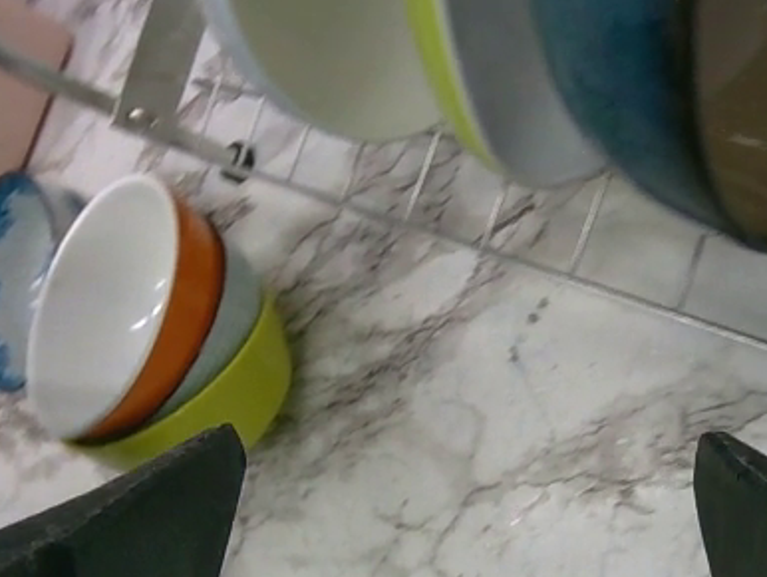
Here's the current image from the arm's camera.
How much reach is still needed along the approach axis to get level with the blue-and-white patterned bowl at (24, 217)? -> Around 0.264m
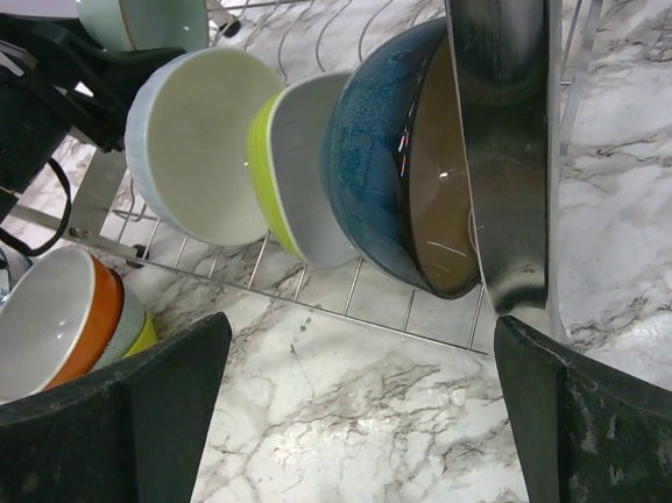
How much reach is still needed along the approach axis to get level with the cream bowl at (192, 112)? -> Around 0.159m
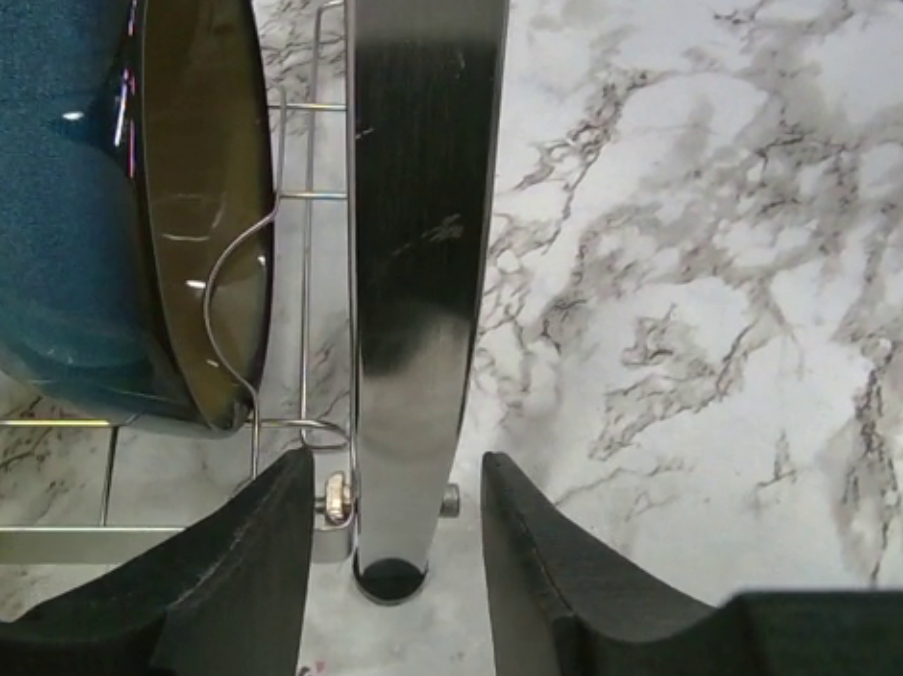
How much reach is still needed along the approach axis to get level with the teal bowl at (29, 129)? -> Around 0.031m
